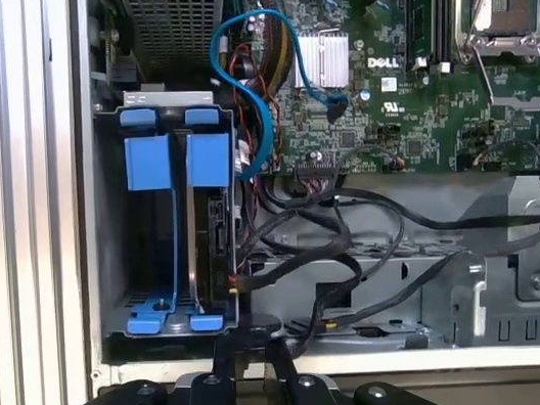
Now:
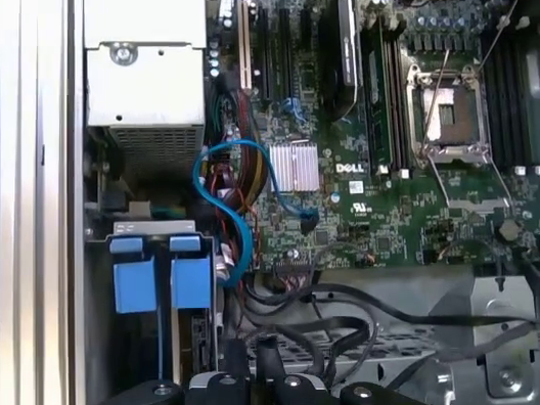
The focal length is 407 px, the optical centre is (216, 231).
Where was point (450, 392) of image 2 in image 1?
[481, 282]
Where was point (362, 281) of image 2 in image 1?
[388, 187]
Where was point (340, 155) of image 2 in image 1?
[373, 48]
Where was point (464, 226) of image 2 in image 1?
[506, 130]
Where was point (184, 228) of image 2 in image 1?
[201, 100]
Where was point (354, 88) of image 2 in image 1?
out of view
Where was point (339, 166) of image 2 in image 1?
[371, 60]
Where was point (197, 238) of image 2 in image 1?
[216, 111]
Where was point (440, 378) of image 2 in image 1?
[471, 269]
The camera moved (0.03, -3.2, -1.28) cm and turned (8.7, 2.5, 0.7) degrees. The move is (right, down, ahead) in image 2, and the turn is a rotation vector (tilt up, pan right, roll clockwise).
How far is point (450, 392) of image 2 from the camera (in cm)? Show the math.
Match in image 1: (481, 282)
Lens distortion: small
With the camera's turn undone = (481, 282) rotated by (-8.7, -2.5, -0.7) degrees = (465, 341)
Shift in y = 341 - 392 = -51 px
Pixels from centre = 341 - 231 = 110 px
Depth = (focal length × move down - pixels from centre × move ahead) / shift = (407 × (-3.2) - 110 × (-1.28)) / (-51) = (-1302.4 - (-140.8)) / (-51) = -1161.6 / (-51) = 22.8 cm
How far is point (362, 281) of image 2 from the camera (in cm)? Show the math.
Match in image 1: (388, 187)
Lens distortion: small
With the camera's turn undone = (388, 187) rotated by (-8.7, -2.5, -0.7) degrees = (366, 247)
Shift in y = 247 - 281 = -34 px
Pixels from centre = 247 - 231 = 16 px
Depth = (focal length × move down - pixels from centre × move ahead) / shift = (407 × (-3.2) - 16 × (-1.28)) / (-34) = (-1302.4 - (-20.48)) / (-34) = -1281.92 / (-34) = 37.7 cm
